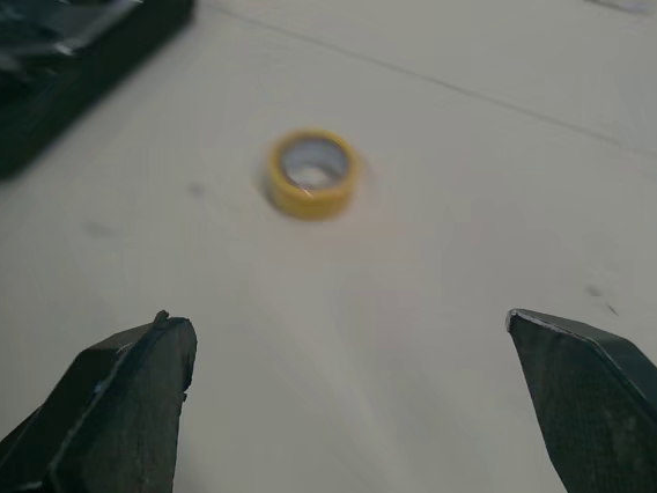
Prompt: Verify: width of the tape roll near (314,164) > 8 cm? (yes/no)
Response: No

